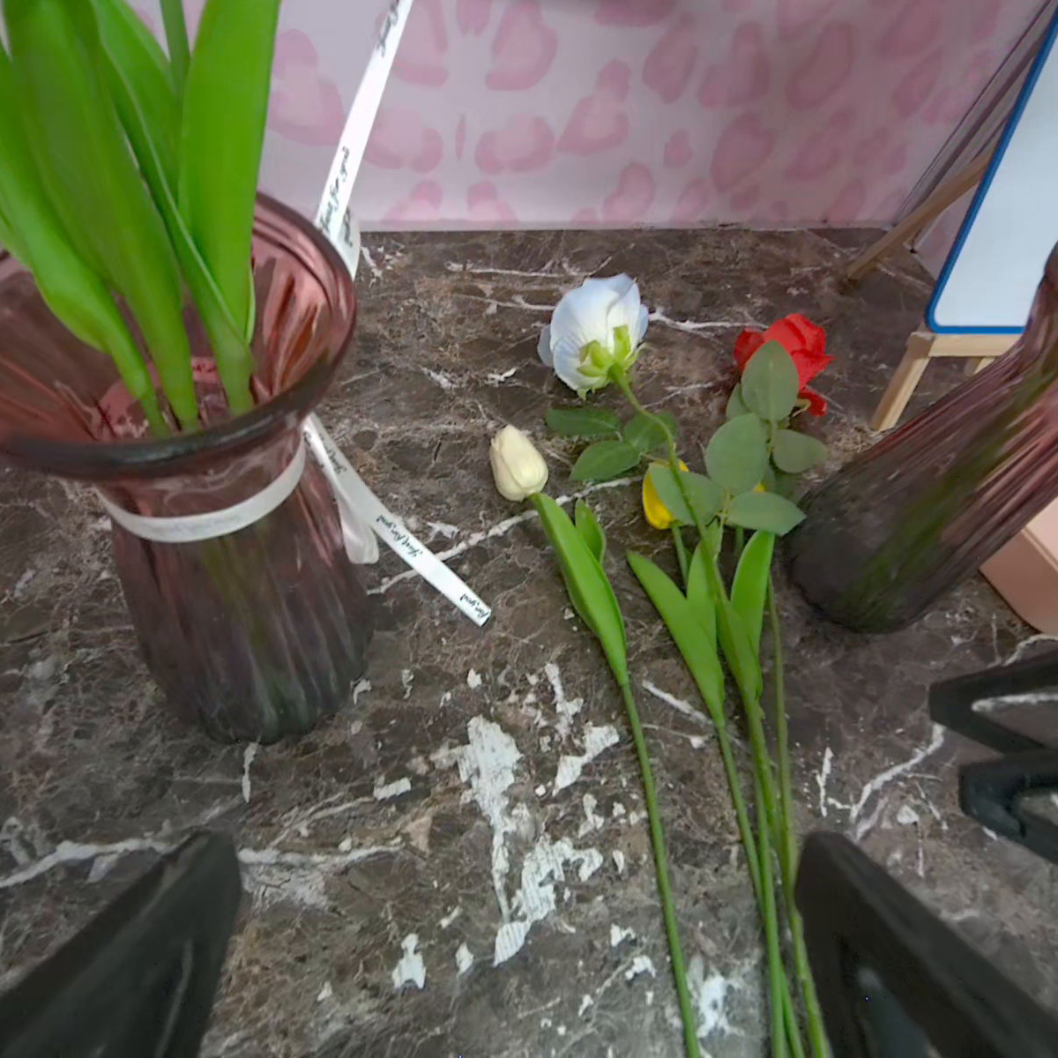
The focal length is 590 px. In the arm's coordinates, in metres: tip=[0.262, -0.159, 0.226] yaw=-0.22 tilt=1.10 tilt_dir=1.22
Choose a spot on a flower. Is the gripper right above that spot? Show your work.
Flower: at (590, 339)
Spot straight below the gripper: (404, 937)
Error right in the picture: about 0.089 m
Error up in the picture: about 0.322 m
Picture right, in the arm's axes = (cos(yaw), sin(yaw)) = (cos(-0.22), sin(-0.22)) = (0.976, -0.218)
Picture up, in the arm's axes = (-sin(yaw), cos(yaw)) = (0.218, 0.976)
Move = error right * picture right + error up * picture up = 0.089 * (0.976, -0.218) + 0.322 * (0.218, 0.976) = (0.157, 0.295) m
Goal = tip + move = (0.262, -0.159) + (0.157, 0.295) = (0.419, 0.136) m
Length of the move = sqrt(0.157^2 + 0.295^2) = 0.334 m
Lined up (within 0.02 m)? 0.334 >= 0.02, so no
